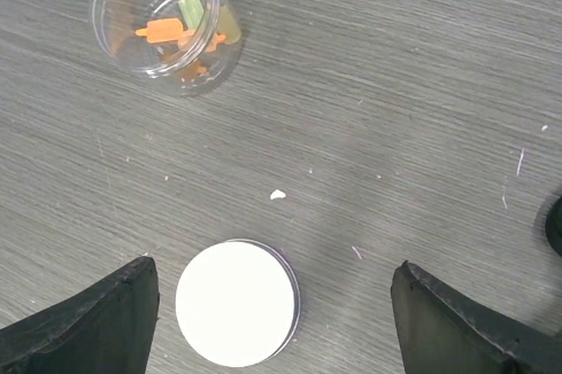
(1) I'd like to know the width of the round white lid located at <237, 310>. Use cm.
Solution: Around 8 cm, I'd say.
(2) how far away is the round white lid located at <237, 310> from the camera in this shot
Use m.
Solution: I'd estimate 0.32 m.
